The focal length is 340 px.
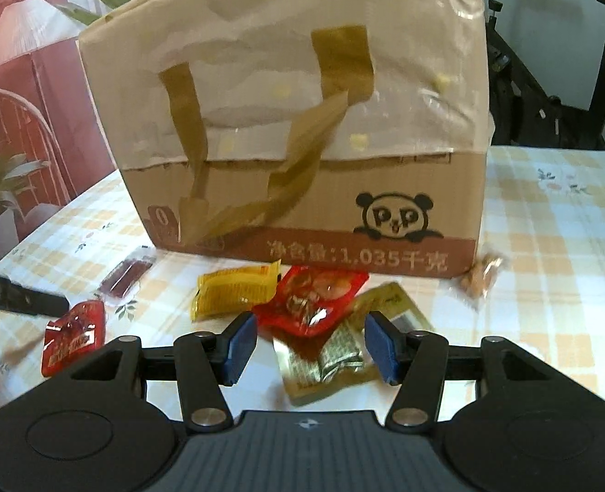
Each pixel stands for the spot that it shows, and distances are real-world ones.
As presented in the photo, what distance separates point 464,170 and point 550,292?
0.344 feet

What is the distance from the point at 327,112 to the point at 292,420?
0.131 m

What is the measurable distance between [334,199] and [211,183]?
0.290 feet

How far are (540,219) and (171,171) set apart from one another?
12.10 inches

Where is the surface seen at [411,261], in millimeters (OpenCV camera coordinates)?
(71, 10, 216)

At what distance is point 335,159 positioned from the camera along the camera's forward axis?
0.182 m

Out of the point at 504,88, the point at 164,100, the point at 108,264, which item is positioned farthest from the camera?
the point at 504,88

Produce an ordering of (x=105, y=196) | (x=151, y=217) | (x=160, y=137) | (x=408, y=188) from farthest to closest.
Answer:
(x=105, y=196)
(x=151, y=217)
(x=160, y=137)
(x=408, y=188)

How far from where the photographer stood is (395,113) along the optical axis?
15.9 cm

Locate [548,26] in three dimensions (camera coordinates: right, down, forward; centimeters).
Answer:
(91.0, -80.1, 82.1)

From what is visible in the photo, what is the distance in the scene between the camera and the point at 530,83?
32.93 inches

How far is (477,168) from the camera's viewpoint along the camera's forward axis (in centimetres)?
16.3

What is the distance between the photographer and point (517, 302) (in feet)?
0.602

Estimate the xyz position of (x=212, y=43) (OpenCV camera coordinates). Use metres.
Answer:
(-0.053, -0.116, 0.169)

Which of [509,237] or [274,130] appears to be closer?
[274,130]

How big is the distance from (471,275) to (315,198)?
4.40 inches

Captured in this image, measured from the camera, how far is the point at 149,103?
0.703ft

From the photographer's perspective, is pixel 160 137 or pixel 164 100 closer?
pixel 164 100

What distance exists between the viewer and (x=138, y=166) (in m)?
0.260

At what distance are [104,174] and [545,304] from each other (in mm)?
767

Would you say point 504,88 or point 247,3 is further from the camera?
point 504,88

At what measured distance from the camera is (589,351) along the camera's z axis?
0.137 metres

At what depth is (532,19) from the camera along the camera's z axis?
0.871 meters
